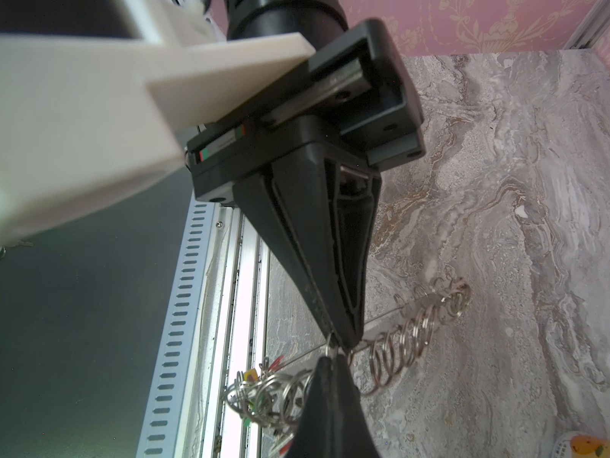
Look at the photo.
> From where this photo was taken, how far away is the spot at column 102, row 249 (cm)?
Around 40.6 cm
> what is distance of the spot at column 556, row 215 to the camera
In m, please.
Around 0.359 m
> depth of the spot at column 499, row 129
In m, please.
Around 0.435 m
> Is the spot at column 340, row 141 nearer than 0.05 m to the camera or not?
No
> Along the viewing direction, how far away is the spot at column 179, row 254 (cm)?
Around 39.3 cm
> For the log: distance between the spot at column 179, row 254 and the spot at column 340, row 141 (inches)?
Around 13.9 in
